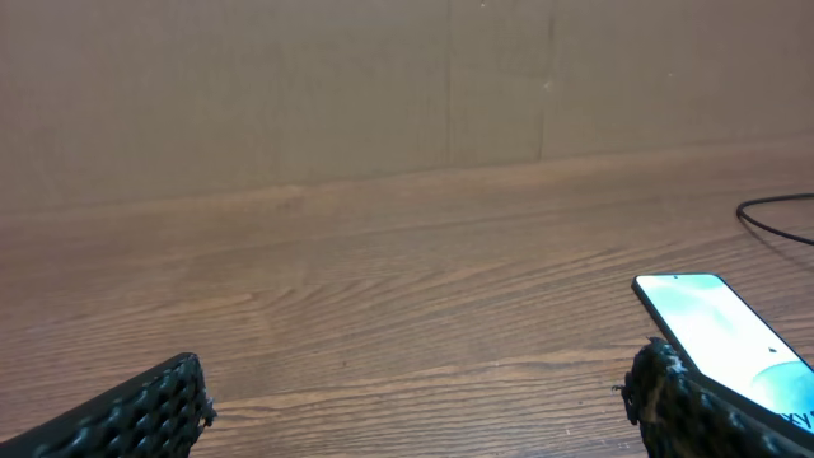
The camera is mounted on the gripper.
tool tip to the phone: 0.316m
